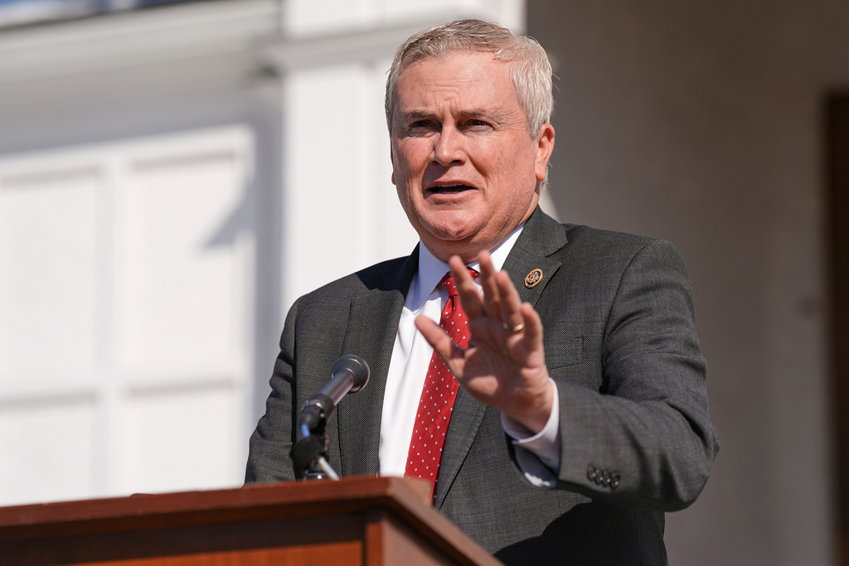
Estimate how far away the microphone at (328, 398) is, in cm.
333.0
